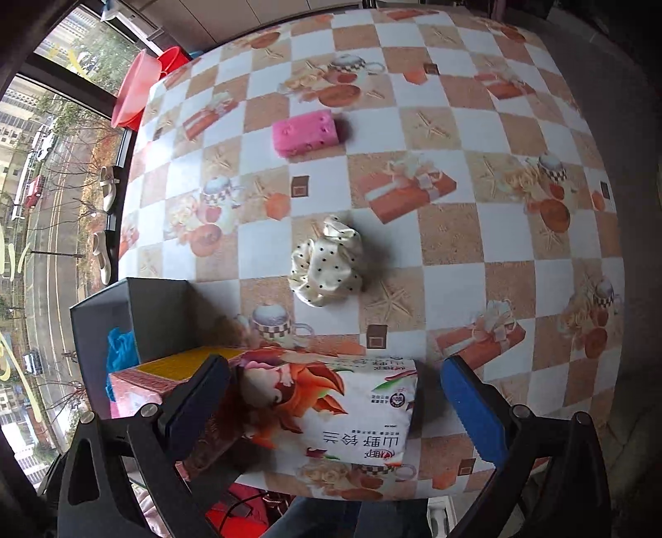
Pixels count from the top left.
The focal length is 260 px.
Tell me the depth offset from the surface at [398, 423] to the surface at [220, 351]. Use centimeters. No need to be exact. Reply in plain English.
The gap is 7 cm.
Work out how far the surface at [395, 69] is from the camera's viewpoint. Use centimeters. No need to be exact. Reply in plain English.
Estimated at 24 cm.
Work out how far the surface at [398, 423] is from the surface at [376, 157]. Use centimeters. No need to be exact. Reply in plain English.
I'd say 26 cm.
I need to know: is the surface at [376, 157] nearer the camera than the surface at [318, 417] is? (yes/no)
no
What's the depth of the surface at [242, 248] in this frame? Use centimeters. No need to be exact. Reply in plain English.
Estimated at 27 cm.
